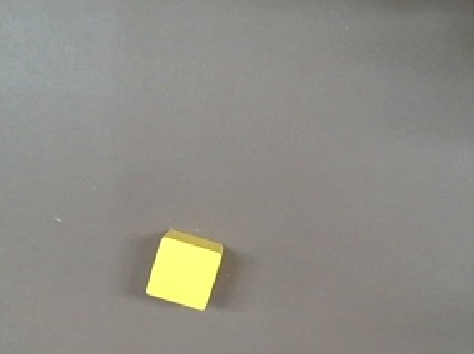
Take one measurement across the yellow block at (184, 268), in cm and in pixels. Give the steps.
Real size ≈ 5.0 cm
Edge pixels: (154, 260), (215, 278)
Size in the image = √((215 - 154)² + (278 - 260)²) = 64 px
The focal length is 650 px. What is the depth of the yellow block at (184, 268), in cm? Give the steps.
Distance = focal length · real size / size in the image = 650 · 5.0 / 64 = 50.8 cm
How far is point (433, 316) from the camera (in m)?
0.555
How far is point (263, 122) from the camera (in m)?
0.532
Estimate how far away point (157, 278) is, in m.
0.515
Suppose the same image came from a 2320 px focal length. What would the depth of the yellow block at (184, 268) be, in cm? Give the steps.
Distance = focal length · real size / size in the image = 2320 · 5.0 / 64 = 181.2 cm
